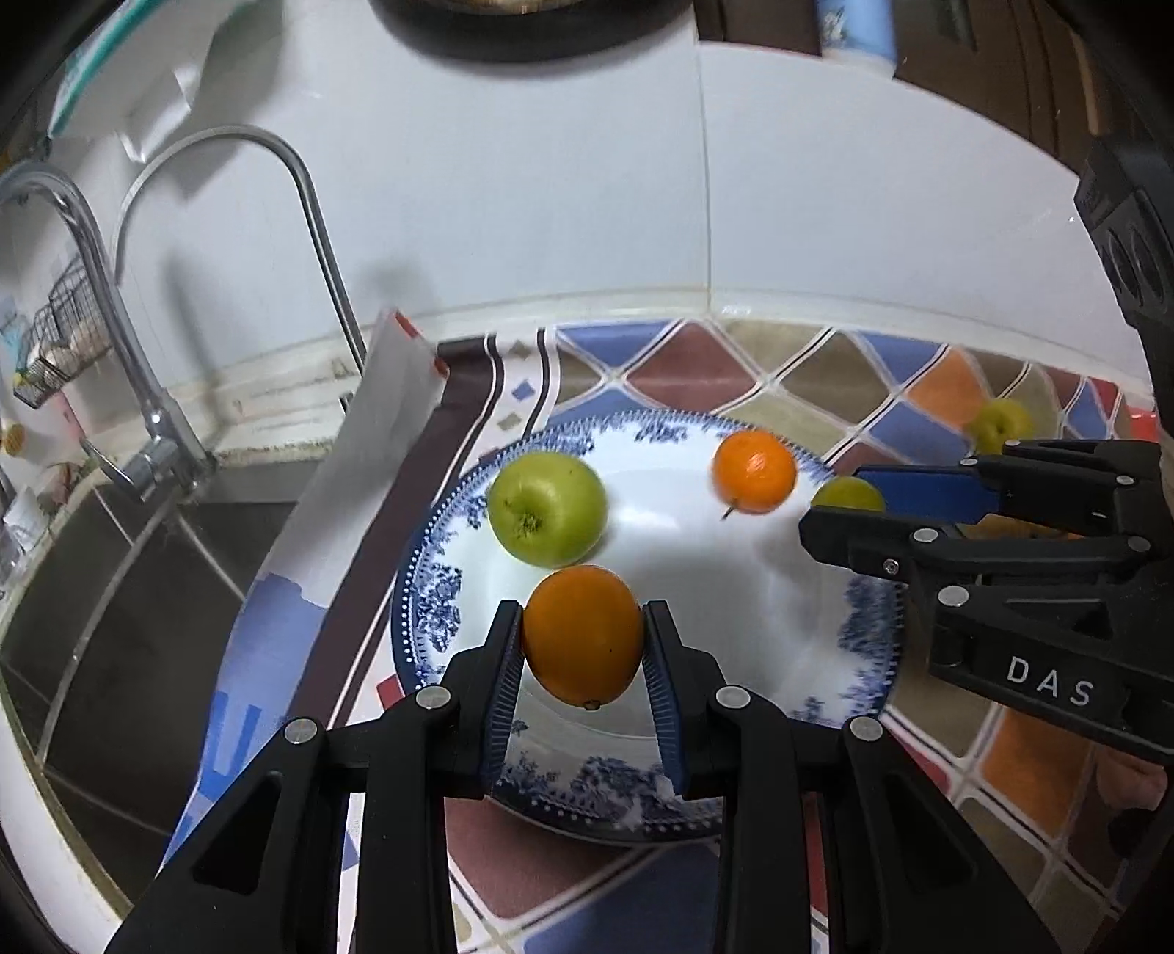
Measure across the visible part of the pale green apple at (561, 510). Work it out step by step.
True size ≈ 4.8 cm
Opposite edges: (488, 510), (606, 510)
Size in the image = 606 - 488 = 118 px
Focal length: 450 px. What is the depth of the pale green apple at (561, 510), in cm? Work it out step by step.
Distance = focal length × true size / size in the image = 450 × 4.8 / 118 = 18.3 cm
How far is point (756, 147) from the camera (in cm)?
21.0
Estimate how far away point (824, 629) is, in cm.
15.3
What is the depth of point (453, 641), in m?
0.166
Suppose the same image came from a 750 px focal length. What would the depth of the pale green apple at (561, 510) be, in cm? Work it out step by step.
Distance = focal length × true size / size in the image = 750 × 4.8 / 118 = 30.5 cm
